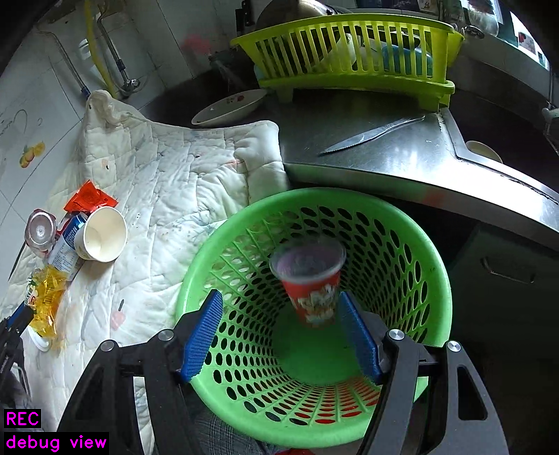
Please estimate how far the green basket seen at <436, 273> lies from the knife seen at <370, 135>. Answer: ~7.7 inches
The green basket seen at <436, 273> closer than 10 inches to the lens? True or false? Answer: True
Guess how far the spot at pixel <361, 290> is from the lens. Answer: ~13.7 inches
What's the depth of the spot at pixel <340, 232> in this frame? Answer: ~11.0 inches
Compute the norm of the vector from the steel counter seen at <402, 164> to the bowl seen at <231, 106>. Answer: ~17.4 inches
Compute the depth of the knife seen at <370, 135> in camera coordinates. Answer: ~9.7 inches
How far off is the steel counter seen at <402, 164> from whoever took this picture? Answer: ~8.0 inches
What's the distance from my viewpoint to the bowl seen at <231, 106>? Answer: ~18.1 inches
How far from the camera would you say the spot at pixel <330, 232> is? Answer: ~11.3 inches
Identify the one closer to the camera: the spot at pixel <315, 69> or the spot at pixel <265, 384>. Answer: The spot at pixel <265, 384>
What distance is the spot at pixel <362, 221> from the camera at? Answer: ~9.6 inches
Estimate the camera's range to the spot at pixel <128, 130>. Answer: ~16.5 inches
